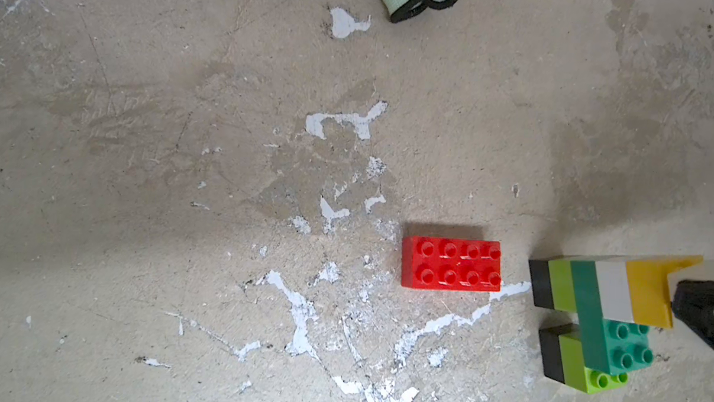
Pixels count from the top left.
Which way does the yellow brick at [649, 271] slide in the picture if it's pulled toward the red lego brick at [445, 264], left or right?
left
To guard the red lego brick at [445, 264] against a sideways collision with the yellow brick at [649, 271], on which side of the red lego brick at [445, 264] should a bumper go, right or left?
right
